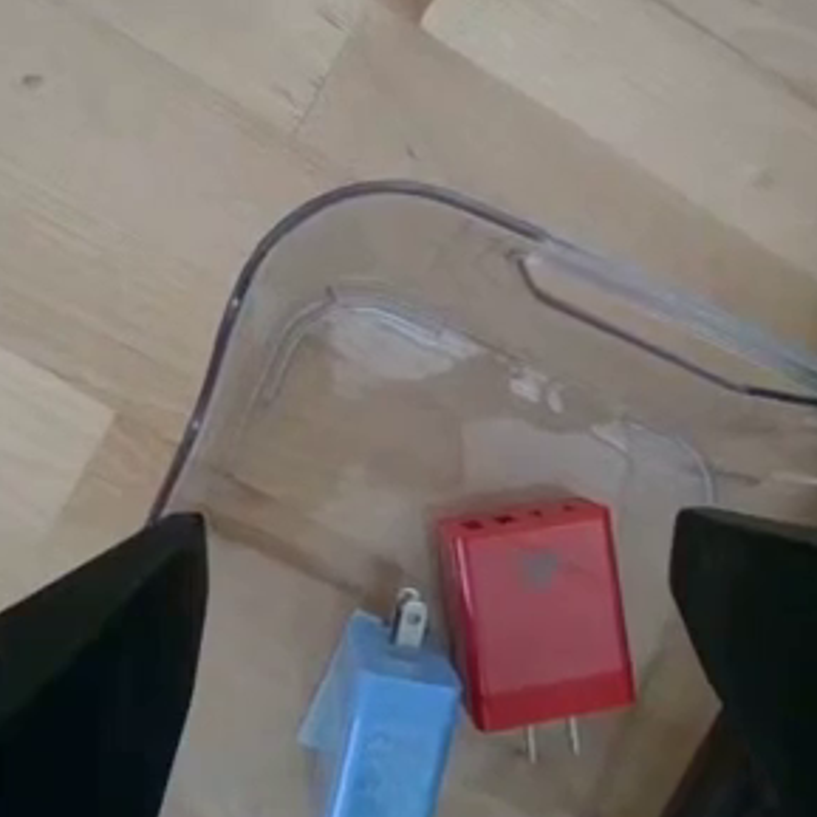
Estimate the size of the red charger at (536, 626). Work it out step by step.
Real size ~ 5.9 cm
Edges: (519, 508), (550, 718)
Size in pixels = sqrt((550 - 519)**2 + (718 - 508)**2) = 212 px
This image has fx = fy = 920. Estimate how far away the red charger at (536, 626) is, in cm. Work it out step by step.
Distance = focal length * real size / size in pixels = 920 * 5.9 / 212 = 25.6 cm
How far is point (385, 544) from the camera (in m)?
0.28
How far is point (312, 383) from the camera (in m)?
0.27
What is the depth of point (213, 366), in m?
0.27
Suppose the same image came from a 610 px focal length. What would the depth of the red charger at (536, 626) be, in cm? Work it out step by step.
Distance = focal length * real size / size in pixels = 610 * 5.9 / 212 = 17.0 cm
